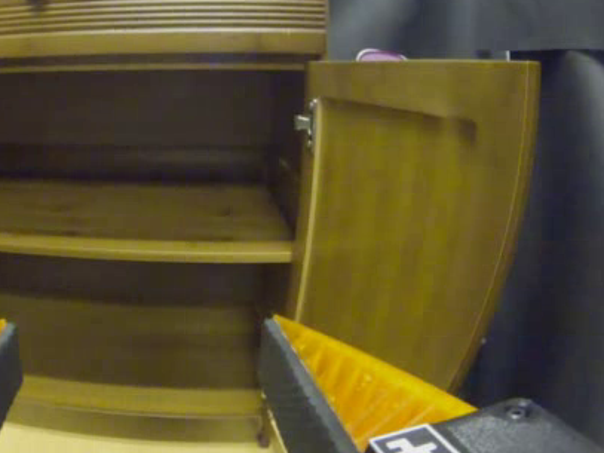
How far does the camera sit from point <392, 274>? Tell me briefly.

Roughly 33.3 centimetres from the viewpoint.

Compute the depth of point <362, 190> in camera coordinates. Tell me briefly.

The camera is 37.5 centimetres from point <362, 190>.

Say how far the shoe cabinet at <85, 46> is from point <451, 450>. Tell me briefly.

42.6 centimetres

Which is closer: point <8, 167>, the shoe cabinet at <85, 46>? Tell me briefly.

It looks like the shoe cabinet at <85, 46> is nearer.

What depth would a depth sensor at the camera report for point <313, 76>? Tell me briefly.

I'd say 41.8 centimetres.

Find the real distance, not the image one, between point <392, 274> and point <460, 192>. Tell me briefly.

It's about 10.1 centimetres.

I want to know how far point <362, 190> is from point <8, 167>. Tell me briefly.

65.6 centimetres or so.

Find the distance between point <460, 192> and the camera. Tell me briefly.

Around 25.2 centimetres.

